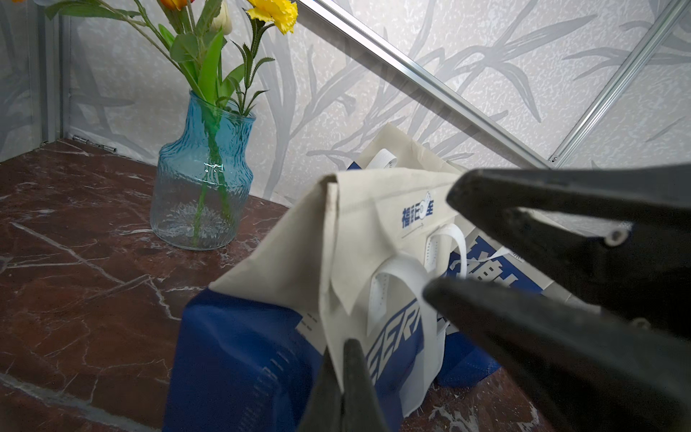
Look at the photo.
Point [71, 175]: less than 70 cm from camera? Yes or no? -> Yes.
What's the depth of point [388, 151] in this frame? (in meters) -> Close to 0.348 m.
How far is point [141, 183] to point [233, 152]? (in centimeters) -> About 21.5 cm apart.
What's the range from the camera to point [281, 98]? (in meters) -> Depth: 0.530 m.
